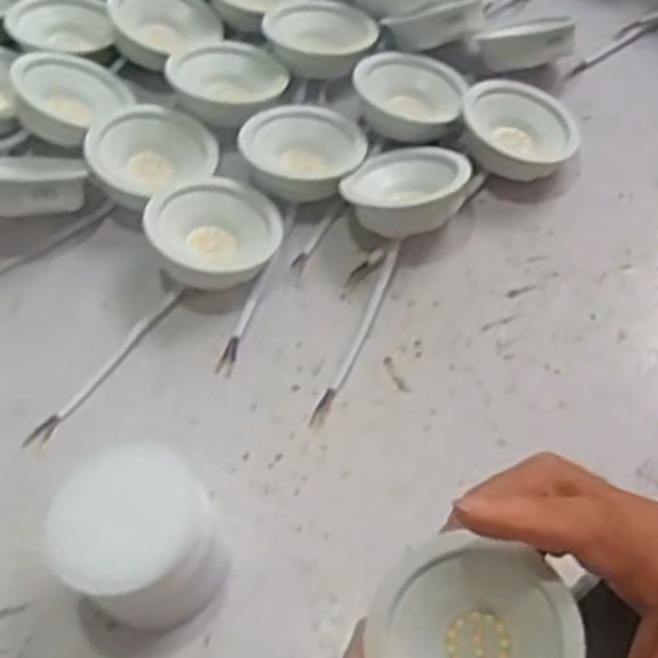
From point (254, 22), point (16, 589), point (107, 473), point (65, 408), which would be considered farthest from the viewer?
point (254, 22)

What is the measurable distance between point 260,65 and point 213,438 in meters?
0.255

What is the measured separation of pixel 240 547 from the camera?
45.2 centimetres

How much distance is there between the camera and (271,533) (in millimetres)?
455

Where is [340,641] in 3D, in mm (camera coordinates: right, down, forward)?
(6, 135, 424)

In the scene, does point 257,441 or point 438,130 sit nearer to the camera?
point 257,441

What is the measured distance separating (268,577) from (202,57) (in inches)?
13.00

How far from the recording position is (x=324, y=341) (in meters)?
0.510

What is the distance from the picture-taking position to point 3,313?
538 mm

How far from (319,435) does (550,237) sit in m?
0.175

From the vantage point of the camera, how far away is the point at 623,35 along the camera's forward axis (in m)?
0.617

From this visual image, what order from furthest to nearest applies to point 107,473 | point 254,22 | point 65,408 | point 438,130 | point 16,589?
point 254,22
point 438,130
point 65,408
point 16,589
point 107,473

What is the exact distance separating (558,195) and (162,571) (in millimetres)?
303

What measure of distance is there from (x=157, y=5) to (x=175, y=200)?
0.560 feet

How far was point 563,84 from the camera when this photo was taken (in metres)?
0.599

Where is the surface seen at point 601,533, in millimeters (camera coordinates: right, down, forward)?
(88, 66, 303)

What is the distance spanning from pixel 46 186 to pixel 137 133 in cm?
7.2

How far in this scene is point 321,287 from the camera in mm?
529

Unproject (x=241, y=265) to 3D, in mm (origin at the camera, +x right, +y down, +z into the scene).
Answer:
(-45, -34, 513)

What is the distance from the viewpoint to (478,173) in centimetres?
54.8

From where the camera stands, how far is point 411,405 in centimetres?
48.4

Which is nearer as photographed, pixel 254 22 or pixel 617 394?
pixel 617 394
